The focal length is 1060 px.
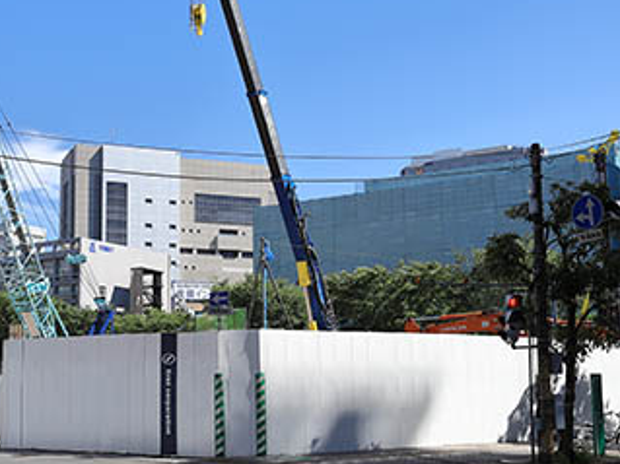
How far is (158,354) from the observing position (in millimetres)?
28451

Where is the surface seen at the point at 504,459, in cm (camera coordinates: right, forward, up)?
(470, 2627, -550)

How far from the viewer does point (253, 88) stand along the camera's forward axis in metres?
38.5

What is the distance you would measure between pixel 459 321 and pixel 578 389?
6206 mm

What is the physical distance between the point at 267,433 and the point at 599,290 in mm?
8999

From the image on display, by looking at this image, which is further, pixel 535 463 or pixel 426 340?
pixel 426 340

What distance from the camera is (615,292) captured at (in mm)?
26228

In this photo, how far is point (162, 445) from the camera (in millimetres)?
28145

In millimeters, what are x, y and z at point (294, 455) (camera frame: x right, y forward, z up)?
(-411, 27698, -5746)

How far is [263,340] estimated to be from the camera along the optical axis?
27541 millimetres

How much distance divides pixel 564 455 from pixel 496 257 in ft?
15.4

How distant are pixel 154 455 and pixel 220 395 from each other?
276cm

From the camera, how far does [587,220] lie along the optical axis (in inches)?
883

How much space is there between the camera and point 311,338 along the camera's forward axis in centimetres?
2865

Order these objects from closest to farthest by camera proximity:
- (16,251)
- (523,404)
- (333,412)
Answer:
(333,412)
(523,404)
(16,251)

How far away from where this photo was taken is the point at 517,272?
25.1 metres

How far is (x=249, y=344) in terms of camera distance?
90.1 feet

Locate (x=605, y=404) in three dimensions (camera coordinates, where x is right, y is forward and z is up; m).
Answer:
(9.61, 35.32, -5.61)

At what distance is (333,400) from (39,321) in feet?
178

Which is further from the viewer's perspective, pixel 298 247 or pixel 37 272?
pixel 37 272

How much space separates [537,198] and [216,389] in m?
9.35

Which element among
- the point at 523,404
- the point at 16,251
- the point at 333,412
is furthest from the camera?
the point at 16,251

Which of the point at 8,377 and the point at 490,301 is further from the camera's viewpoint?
the point at 490,301
